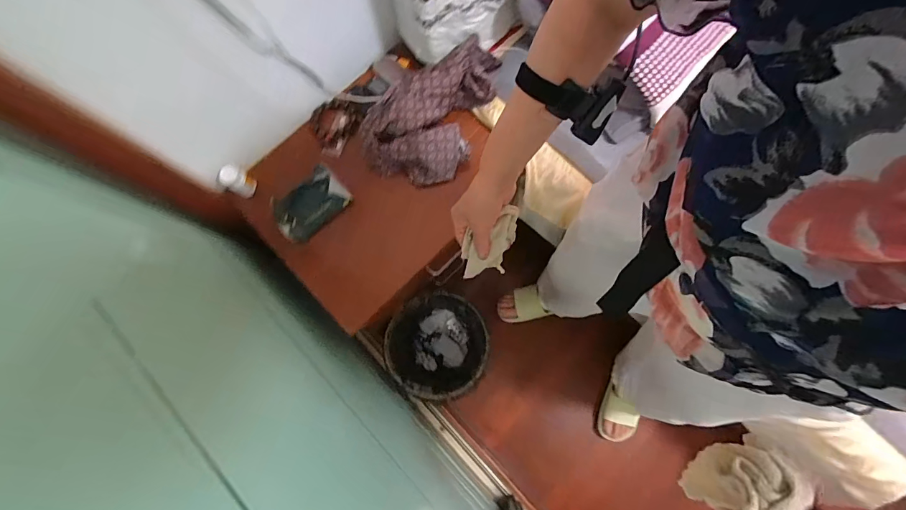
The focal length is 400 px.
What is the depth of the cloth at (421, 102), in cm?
82.9
